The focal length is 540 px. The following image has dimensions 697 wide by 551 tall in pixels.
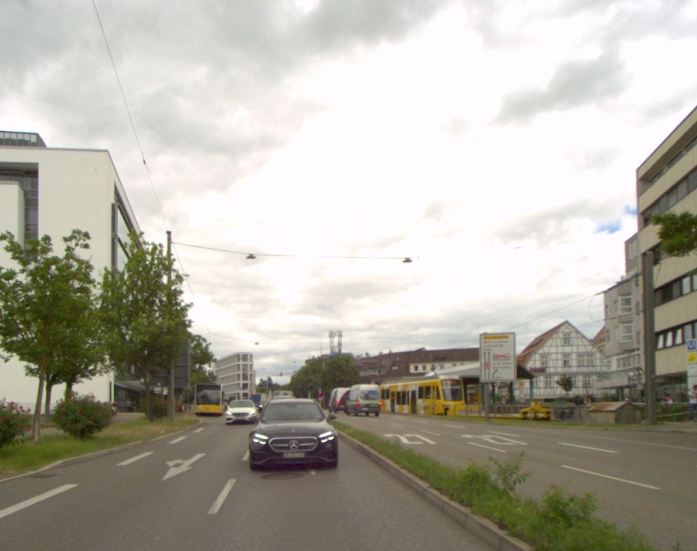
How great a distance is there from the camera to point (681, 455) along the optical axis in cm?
1472

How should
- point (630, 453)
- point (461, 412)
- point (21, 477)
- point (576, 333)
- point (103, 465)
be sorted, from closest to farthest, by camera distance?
point (21, 477), point (103, 465), point (630, 453), point (461, 412), point (576, 333)

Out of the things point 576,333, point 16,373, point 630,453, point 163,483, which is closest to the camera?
point 163,483

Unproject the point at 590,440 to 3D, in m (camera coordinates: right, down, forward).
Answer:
(8.57, 5.89, 19.33)

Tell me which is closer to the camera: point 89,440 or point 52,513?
point 52,513

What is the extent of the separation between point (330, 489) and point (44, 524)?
4.50 metres

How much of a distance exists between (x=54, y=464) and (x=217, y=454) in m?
4.39

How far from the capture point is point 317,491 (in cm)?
848

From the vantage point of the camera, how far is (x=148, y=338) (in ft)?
79.8

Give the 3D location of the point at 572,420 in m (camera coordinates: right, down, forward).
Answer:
(12.15, 8.00, 29.82)

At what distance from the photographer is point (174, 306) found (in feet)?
91.2

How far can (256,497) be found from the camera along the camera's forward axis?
329 inches

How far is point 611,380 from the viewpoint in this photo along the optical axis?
5968cm

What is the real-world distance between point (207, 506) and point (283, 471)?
10.5ft

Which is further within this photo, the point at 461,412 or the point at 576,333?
the point at 576,333

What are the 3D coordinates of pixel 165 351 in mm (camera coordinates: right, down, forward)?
(-10041, 3992, 28270)

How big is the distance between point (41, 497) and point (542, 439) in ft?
54.6

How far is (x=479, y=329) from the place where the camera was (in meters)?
34.1

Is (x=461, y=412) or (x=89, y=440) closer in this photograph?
(x=89, y=440)

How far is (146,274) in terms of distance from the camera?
88.0 ft

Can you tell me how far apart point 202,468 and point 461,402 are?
1443 inches

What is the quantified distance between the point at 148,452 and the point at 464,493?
39.2 ft

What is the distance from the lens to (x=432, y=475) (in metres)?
8.52
